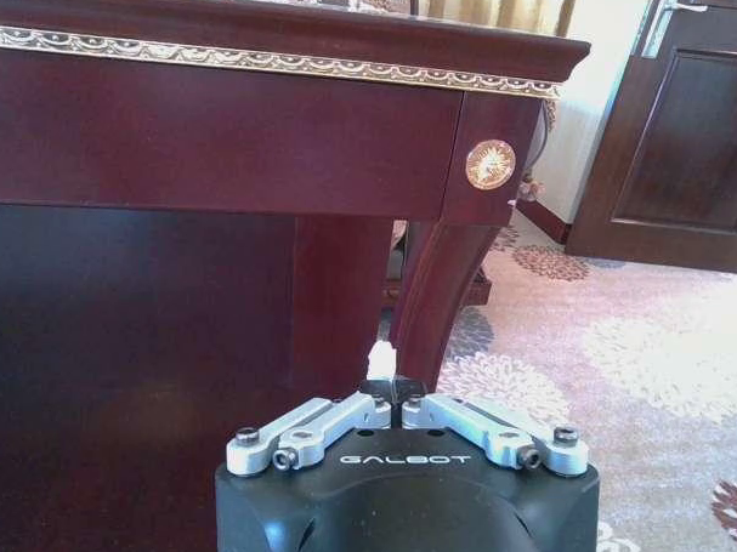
depth reading for the surface at (641, 34) = 1.61m.
lens-to-surface at (75, 493) distance = 0.79m.
the surface at (109, 136) → the surface at (531, 324) length = 1.37m.
which farther the surface at (109, 136) vs the surface at (633, 309) = The surface at (633, 309).
